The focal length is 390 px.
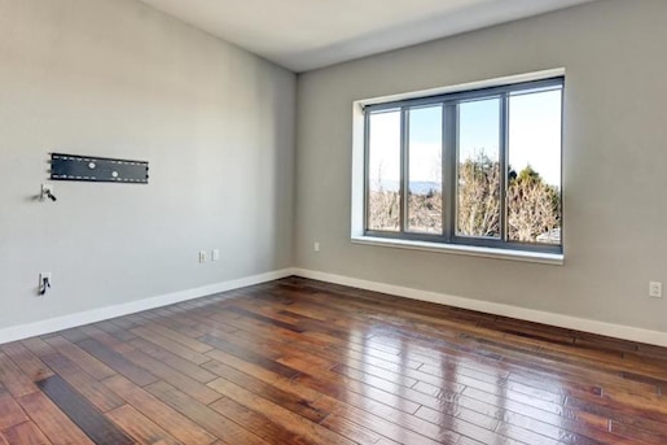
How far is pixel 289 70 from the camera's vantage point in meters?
5.15

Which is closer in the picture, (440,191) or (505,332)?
(505,332)

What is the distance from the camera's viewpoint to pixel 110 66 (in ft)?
10.9

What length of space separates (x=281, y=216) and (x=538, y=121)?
3.17m

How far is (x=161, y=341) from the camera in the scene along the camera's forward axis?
294 centimetres

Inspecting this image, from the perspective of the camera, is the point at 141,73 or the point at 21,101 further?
the point at 141,73

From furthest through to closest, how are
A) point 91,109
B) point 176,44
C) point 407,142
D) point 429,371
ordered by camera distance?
point 407,142 → point 176,44 → point 91,109 → point 429,371

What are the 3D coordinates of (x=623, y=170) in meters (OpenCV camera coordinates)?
(2.31, -0.42, 3.11)

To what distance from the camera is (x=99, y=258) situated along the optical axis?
336cm

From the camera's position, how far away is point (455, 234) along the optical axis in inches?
166

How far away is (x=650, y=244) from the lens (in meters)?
3.05

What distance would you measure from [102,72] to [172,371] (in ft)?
8.39

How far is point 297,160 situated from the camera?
17.4 ft

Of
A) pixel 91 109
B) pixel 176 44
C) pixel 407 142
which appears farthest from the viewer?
pixel 407 142

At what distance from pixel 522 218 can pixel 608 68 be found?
4.73 feet

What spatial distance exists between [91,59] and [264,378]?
2.93m

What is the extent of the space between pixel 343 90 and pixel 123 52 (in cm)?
247

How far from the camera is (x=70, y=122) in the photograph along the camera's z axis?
310 centimetres

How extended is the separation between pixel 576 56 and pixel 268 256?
3869mm

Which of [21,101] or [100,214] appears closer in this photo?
[21,101]

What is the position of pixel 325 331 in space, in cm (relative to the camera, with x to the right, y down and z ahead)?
(-7, 88, 323)

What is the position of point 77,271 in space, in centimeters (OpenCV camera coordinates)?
(-212, 40, 323)

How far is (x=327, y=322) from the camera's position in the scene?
345cm
